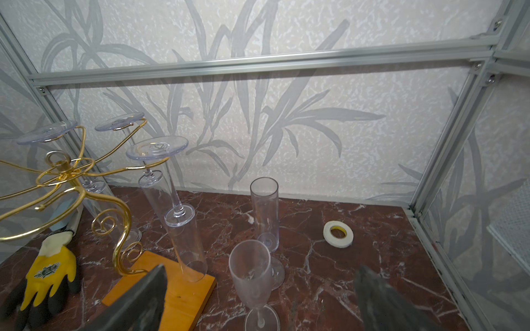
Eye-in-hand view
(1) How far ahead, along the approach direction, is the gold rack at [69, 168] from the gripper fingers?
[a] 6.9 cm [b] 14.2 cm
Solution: b
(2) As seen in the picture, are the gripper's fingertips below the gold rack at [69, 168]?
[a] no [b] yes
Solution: b
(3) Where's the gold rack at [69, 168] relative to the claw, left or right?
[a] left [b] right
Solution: a
